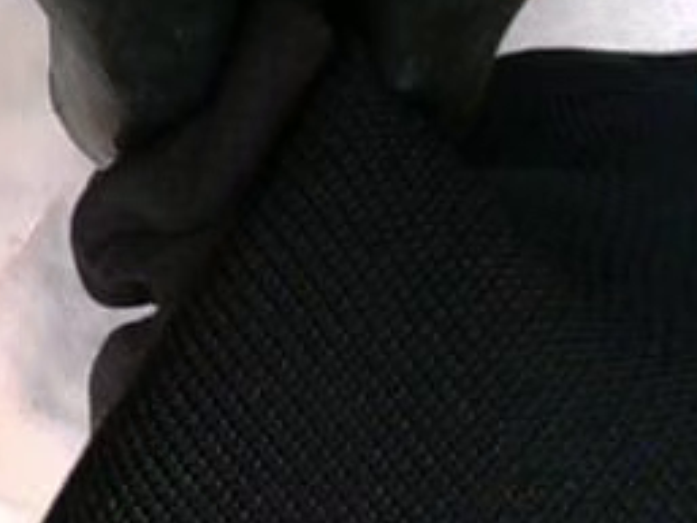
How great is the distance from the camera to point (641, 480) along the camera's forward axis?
73mm

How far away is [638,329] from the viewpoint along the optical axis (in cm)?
7.7

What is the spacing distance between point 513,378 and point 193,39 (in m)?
0.029

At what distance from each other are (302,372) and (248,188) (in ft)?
0.040

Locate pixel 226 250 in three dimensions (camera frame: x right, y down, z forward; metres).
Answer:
(-0.008, -0.001, 0.067)

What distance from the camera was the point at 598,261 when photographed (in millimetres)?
78

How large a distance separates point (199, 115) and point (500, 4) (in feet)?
0.068

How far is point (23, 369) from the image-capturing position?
32.52 inches

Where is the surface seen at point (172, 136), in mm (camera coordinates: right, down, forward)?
(-12, -8, 71)

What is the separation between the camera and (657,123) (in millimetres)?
97

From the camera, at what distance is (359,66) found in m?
0.068

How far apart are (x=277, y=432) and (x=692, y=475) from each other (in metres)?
0.028

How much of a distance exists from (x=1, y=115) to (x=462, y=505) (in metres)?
0.756

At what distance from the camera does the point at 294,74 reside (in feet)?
0.219

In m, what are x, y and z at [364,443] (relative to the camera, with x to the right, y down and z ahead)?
(0.001, 0.011, 0.067)

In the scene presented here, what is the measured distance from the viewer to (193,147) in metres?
0.070

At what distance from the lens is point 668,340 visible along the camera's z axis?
0.078 metres
